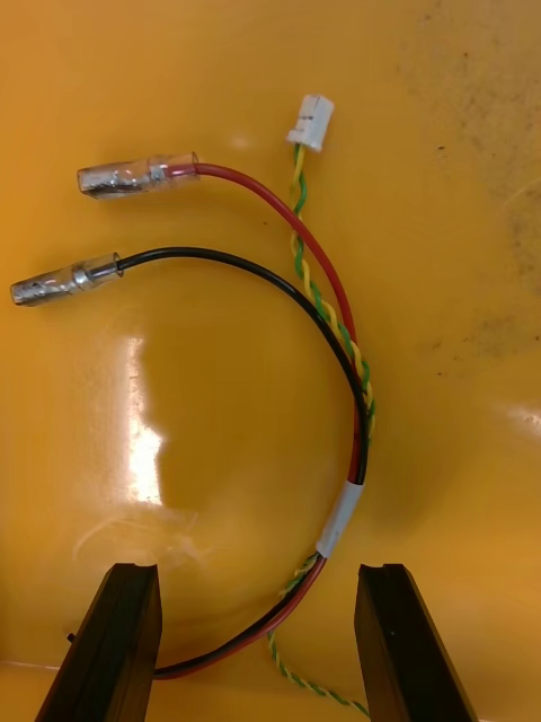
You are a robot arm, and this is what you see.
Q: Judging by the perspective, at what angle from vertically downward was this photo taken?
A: 22°
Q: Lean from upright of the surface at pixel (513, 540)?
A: 90°
